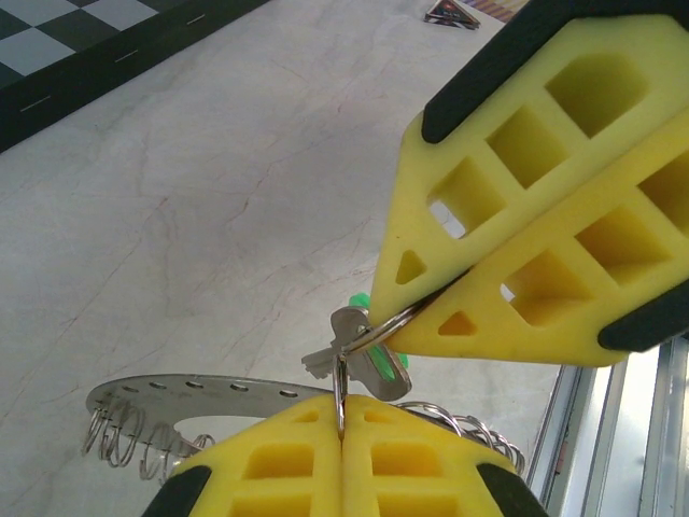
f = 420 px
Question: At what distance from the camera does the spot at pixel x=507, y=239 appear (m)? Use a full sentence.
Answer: The spot at pixel x=507, y=239 sits 0.07m from the camera.

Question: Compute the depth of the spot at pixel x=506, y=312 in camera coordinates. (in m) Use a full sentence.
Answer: The distance between the lens and the spot at pixel x=506, y=312 is 0.07m.

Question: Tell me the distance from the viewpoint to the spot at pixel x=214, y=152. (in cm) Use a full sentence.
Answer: Seen from the camera, the spot at pixel x=214, y=152 lies at a depth of 32cm.

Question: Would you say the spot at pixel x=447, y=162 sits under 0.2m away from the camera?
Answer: yep

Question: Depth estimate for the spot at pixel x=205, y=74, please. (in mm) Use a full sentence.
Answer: Measured from the camera, the spot at pixel x=205, y=74 is 367mm away.

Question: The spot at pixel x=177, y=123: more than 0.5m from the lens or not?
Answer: nope

